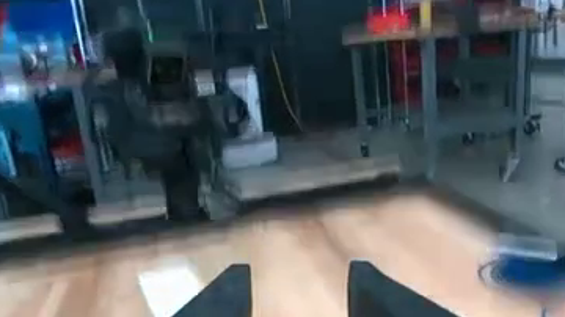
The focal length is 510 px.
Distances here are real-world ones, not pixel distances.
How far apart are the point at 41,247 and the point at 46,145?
239.2 cm

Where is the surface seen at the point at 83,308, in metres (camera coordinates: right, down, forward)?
(-0.201, 0.151, 0.493)

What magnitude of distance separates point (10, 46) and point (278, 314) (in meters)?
3.200

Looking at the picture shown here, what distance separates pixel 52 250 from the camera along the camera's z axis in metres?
0.645

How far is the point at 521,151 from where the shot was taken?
356.0 cm

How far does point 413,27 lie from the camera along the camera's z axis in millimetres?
3216

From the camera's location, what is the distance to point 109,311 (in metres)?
0.481

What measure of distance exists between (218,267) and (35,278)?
21.9 centimetres

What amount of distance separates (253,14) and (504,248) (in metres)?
3.537

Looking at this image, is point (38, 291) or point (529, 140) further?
point (529, 140)

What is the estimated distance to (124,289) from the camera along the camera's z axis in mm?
526

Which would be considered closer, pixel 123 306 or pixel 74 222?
pixel 123 306

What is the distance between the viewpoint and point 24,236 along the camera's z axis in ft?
2.311

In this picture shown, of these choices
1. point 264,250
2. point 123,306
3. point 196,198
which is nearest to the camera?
point 123,306

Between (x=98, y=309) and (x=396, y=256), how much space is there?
12.25 inches

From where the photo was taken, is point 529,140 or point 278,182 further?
point 529,140

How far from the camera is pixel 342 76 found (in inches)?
158.82

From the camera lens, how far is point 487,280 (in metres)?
0.478

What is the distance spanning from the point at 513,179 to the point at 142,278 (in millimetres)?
2944

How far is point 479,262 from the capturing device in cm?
50.8

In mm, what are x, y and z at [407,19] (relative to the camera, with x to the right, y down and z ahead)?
(760, -851, 3248)

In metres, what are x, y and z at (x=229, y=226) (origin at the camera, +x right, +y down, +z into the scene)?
(-0.070, 0.090, 0.663)

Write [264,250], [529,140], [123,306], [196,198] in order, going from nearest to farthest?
[123,306]
[264,250]
[196,198]
[529,140]
